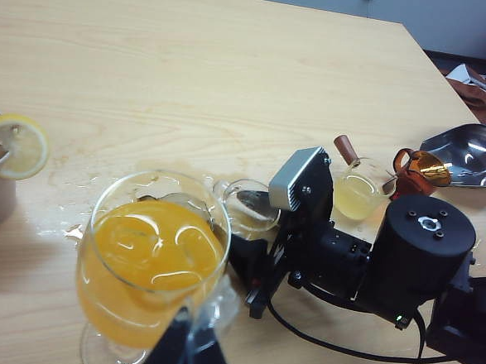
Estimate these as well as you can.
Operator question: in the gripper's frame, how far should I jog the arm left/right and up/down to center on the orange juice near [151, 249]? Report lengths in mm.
left by 32, down by 54

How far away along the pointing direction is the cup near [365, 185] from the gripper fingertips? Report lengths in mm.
349

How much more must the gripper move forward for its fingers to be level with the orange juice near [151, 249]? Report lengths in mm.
91

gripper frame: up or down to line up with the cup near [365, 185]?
down

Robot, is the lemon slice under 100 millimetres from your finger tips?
No.

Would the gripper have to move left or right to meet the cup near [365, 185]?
right

